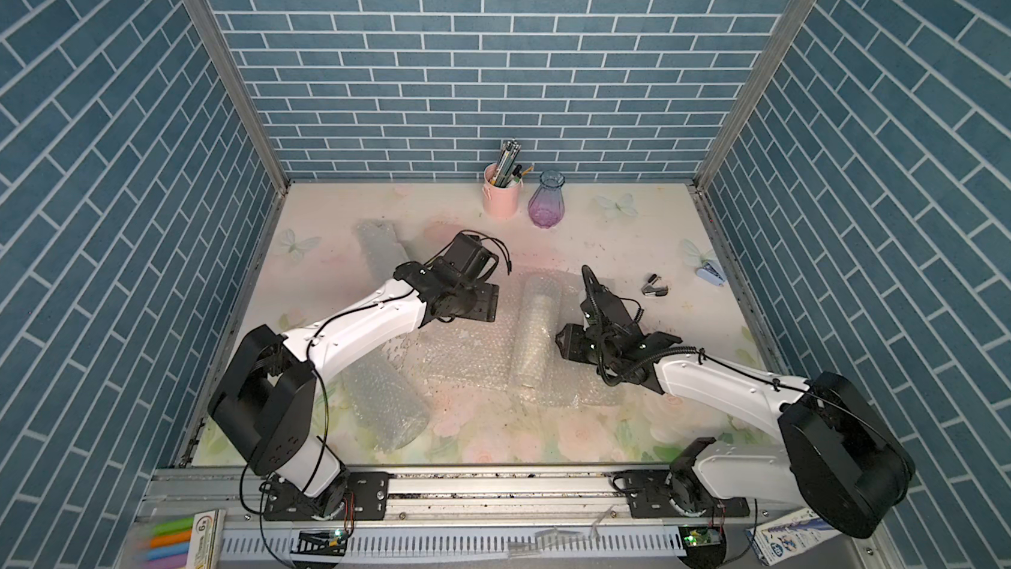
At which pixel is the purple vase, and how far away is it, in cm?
(547, 203), 107.3 cm
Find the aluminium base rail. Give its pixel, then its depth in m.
(420, 498), 0.766 m
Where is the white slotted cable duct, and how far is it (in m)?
(280, 543), 0.713 m
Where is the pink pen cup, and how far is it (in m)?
(500, 201), 1.123 m
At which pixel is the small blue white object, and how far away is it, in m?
(711, 272), 1.031 m
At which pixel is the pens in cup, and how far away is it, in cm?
(507, 172), 110.1 cm
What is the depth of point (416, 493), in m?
0.77
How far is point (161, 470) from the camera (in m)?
0.79
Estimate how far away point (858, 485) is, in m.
0.42
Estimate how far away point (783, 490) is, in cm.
51.0
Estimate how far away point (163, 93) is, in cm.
80.4
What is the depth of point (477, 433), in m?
0.82
